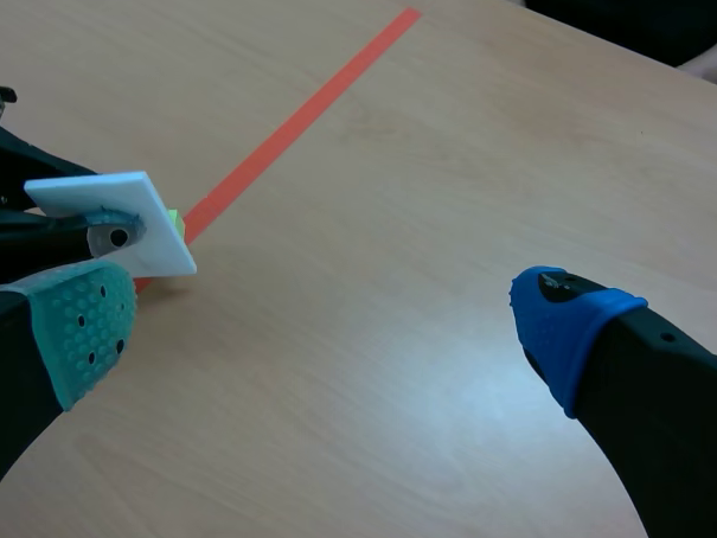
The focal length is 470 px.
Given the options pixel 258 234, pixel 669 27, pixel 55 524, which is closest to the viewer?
pixel 55 524

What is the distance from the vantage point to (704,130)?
1.562ft

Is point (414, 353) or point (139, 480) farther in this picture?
point (414, 353)

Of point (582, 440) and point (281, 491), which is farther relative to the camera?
point (582, 440)

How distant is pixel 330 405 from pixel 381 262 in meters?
0.116

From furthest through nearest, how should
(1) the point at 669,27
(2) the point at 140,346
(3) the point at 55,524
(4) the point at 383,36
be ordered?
(1) the point at 669,27
(4) the point at 383,36
(2) the point at 140,346
(3) the point at 55,524

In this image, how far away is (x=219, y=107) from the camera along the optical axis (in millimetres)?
430

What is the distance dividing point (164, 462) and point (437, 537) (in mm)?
164

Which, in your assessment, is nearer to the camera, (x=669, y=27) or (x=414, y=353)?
(x=414, y=353)

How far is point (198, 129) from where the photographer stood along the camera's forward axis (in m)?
0.412

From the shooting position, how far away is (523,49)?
52.5cm

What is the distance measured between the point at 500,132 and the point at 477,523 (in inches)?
13.45

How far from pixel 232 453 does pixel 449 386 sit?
14.3 cm

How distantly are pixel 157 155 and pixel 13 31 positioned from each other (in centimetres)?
23.1

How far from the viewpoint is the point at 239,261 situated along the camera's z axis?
0.345 m

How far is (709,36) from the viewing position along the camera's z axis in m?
0.584

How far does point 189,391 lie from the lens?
0.292m

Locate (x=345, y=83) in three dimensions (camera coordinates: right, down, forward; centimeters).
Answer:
(-1.3, -18.6, 46.4)

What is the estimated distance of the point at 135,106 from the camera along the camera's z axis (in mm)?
420

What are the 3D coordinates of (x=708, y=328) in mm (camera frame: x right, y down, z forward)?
(272, 47, 351)

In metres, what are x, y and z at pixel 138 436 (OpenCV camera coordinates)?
(-0.131, 0.100, 0.275)

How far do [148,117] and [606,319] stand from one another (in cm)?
42.9

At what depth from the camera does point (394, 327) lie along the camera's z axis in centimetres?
32.9
